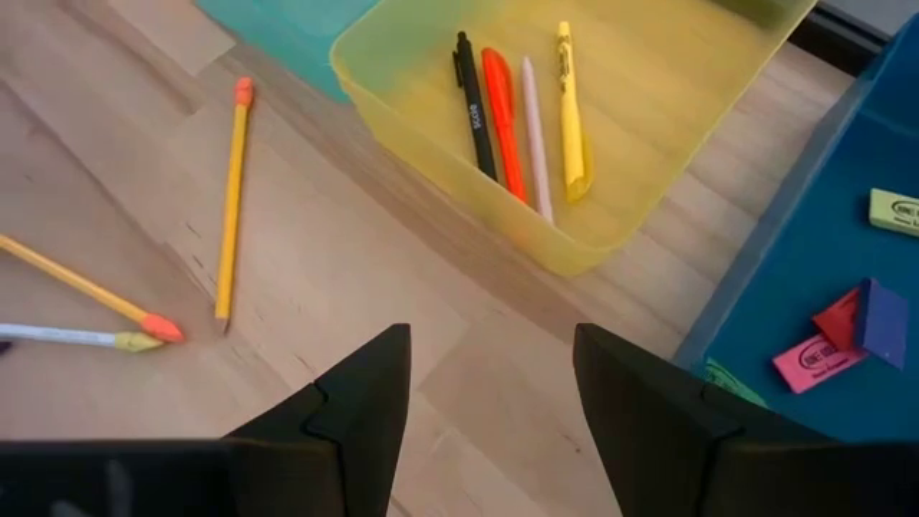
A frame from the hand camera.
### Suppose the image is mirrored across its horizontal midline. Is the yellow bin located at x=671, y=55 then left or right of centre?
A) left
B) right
B) right

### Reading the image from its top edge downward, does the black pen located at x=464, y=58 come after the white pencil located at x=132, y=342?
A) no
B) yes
A) no

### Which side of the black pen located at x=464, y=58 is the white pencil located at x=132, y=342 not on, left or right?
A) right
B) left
A) right

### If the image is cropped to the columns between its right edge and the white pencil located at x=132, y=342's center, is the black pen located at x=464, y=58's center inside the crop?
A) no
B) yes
B) yes

